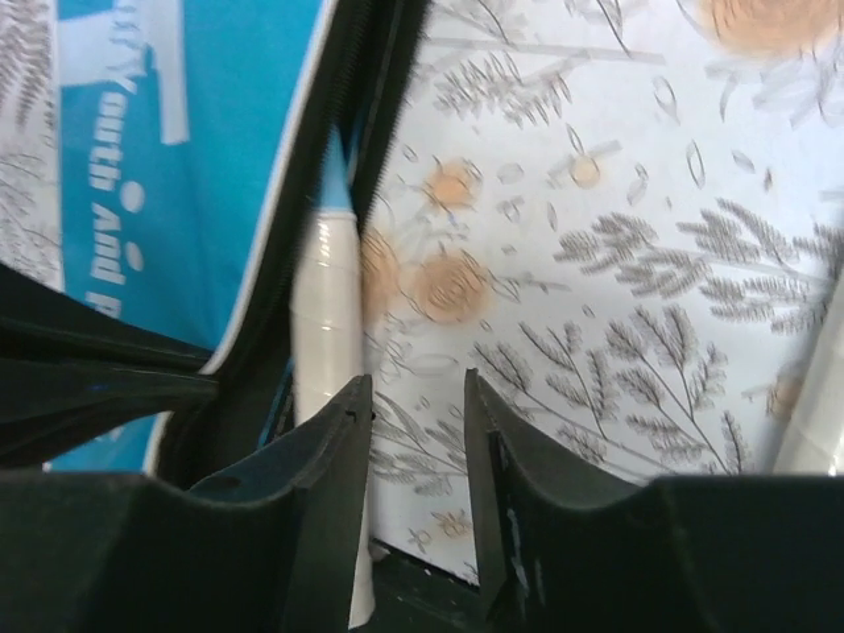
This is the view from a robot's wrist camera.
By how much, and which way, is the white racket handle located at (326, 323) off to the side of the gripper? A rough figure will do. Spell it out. left by four centimetres
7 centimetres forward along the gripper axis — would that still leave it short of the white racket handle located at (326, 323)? no
